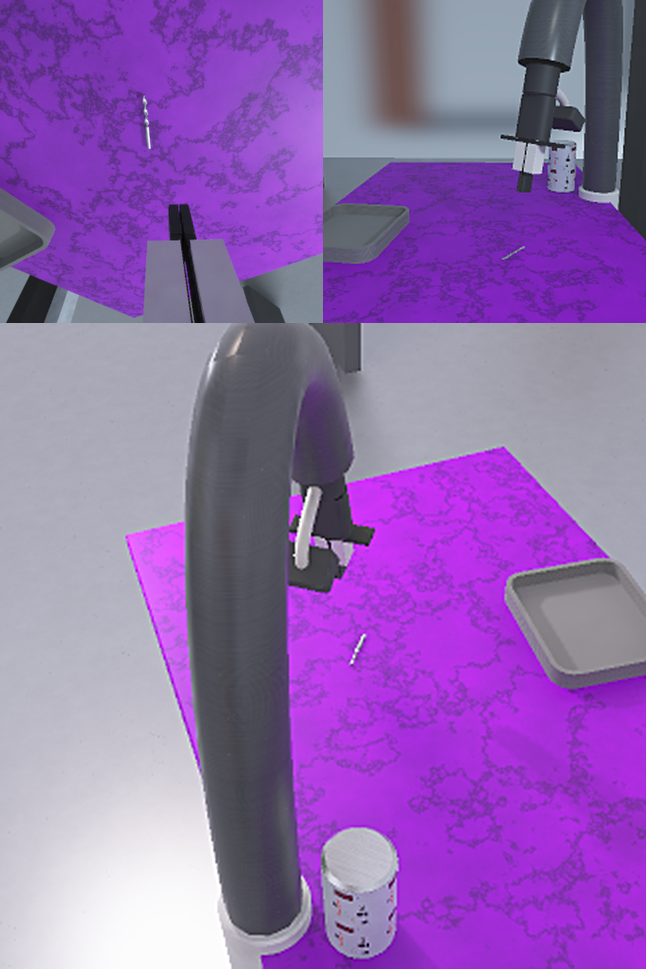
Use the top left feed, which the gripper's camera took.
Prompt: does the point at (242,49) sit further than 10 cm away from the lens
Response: yes

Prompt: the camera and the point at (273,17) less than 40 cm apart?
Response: yes

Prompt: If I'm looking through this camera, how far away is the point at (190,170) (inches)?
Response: Somewhere near 9.8 in.

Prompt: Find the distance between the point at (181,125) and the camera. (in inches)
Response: 8.5 in.

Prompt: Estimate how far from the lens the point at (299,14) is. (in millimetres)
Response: It's 162 mm away.

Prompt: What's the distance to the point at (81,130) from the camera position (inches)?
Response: Depth: 8.6 in.

